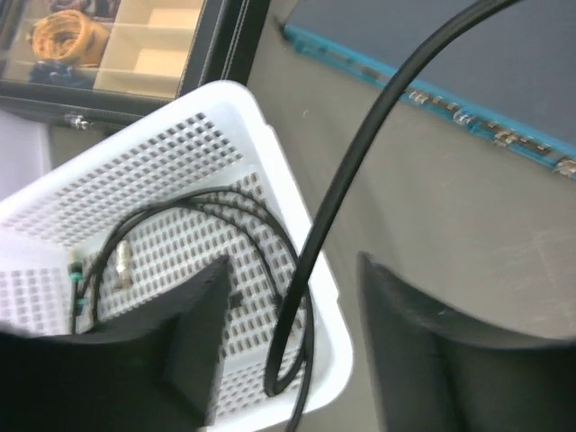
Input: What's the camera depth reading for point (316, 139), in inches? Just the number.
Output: 14.6
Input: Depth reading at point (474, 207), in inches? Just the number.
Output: 12.5
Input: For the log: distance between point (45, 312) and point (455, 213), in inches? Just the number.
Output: 17.4
